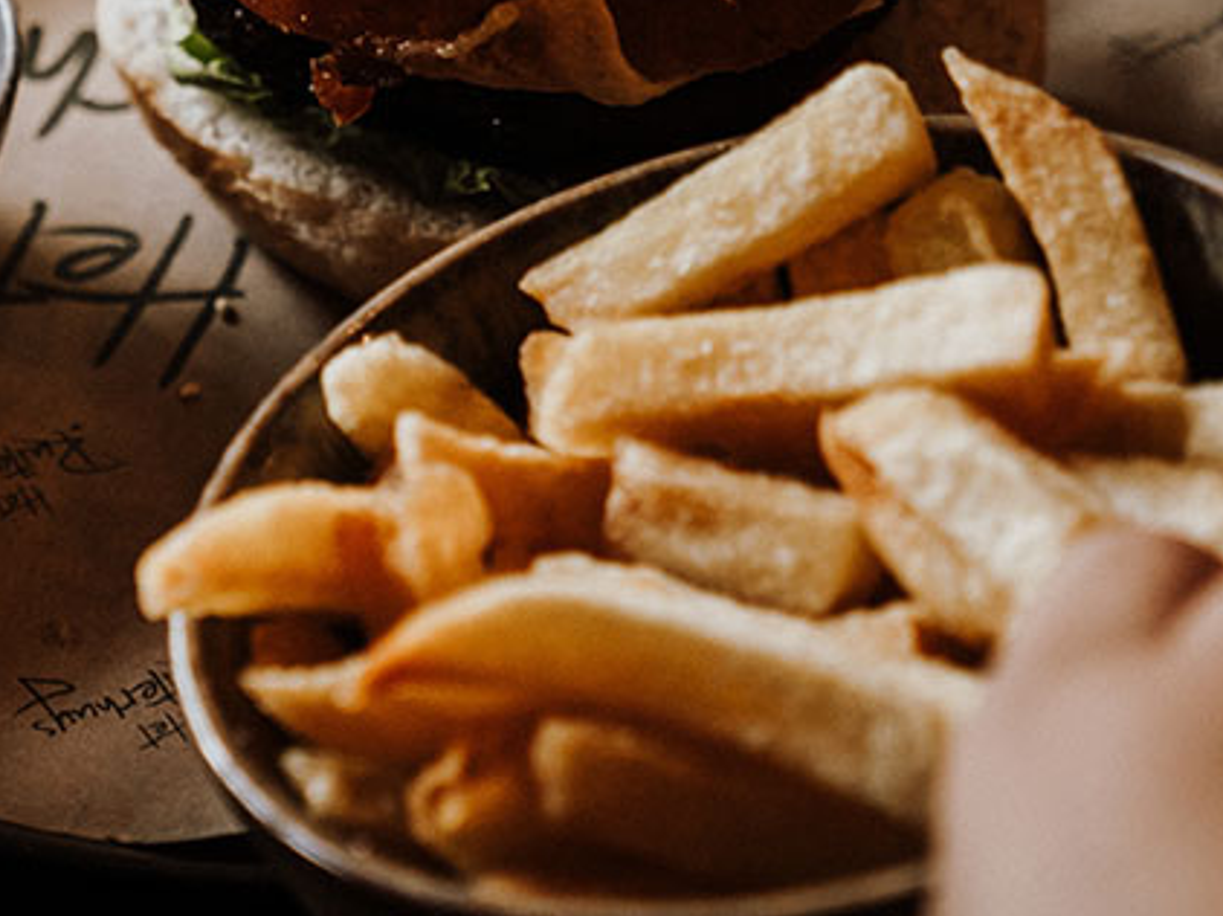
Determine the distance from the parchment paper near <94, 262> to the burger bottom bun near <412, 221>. 0.056 meters
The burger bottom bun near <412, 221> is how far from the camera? 0.518 meters
